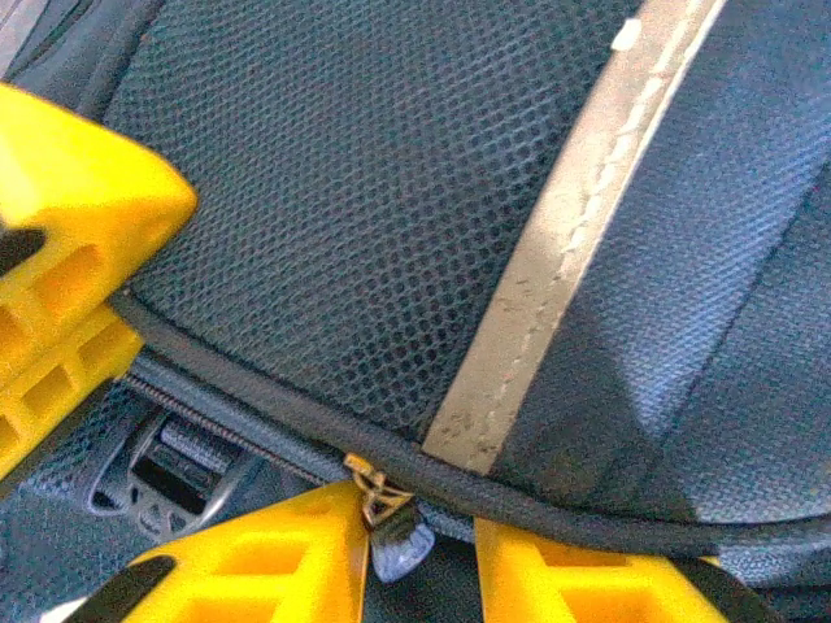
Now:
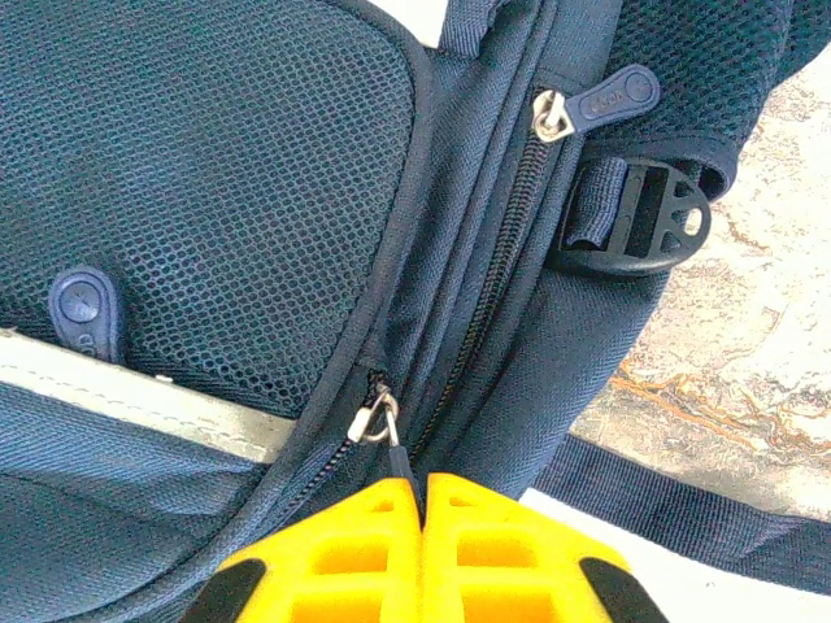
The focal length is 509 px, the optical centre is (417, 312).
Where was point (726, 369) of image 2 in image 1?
out of view
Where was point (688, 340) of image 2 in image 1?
out of view
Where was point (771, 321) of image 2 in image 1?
out of view
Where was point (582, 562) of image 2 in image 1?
on the gripper
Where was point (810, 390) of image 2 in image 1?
out of view
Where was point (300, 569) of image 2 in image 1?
on the gripper
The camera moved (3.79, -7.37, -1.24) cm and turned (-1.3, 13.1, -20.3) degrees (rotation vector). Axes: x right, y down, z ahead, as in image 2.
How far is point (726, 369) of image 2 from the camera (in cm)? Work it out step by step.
Same point in image 1: out of view, so can't triangulate
Depth by eye ≈ 18.7 cm
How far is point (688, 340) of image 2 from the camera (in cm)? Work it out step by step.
Same point in image 1: out of view, so can't triangulate
Depth by eye ≈ 18.8 cm
